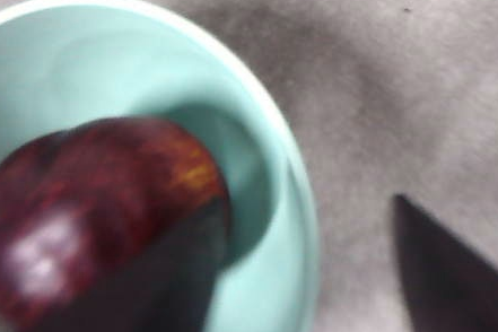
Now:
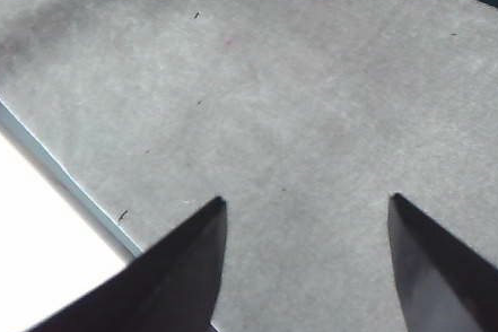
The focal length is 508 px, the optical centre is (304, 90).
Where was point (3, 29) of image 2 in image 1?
out of view
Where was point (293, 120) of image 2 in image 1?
hidden
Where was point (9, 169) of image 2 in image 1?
out of view
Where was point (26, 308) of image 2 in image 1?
out of view
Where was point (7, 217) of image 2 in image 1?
out of view
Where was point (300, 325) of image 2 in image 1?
out of view
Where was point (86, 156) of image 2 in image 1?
out of view
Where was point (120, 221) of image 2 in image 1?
out of view
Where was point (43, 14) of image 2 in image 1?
out of view
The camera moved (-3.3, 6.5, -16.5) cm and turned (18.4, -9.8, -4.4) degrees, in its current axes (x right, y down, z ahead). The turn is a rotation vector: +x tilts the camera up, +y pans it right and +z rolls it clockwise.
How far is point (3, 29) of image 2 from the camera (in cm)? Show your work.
Same point in image 1: out of view, so can't triangulate
Depth by eye ≈ 47.4 cm
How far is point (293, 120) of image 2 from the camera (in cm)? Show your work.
Same point in image 1: hidden, so can't triangulate
Depth by eye ≈ 33.1 cm
